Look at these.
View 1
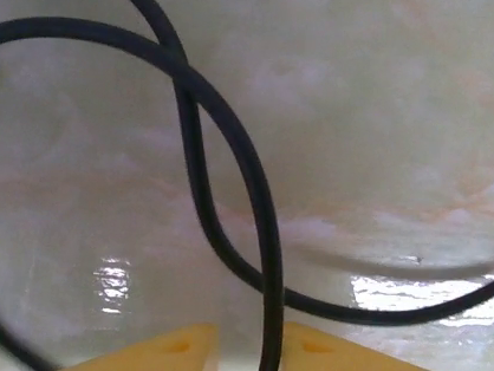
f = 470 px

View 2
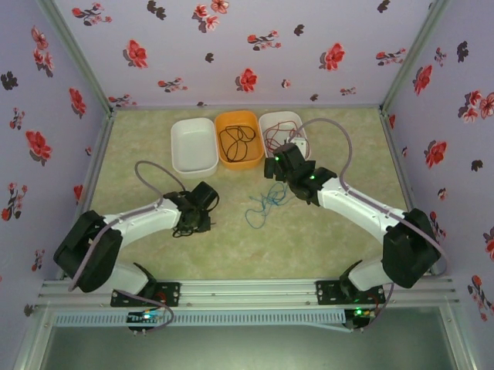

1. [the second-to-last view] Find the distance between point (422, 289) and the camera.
10.4 cm
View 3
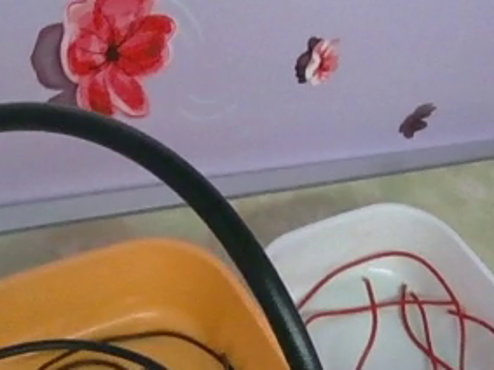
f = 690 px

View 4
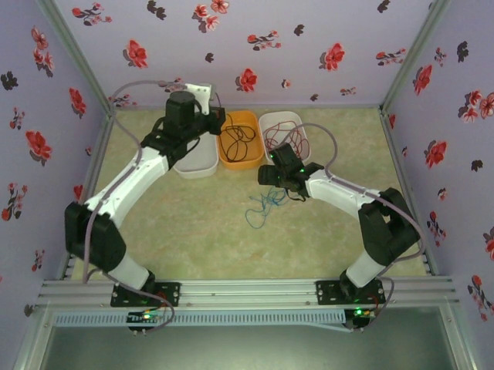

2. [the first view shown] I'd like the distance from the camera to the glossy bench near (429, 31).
9.1 cm
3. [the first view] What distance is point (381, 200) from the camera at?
9.9 cm
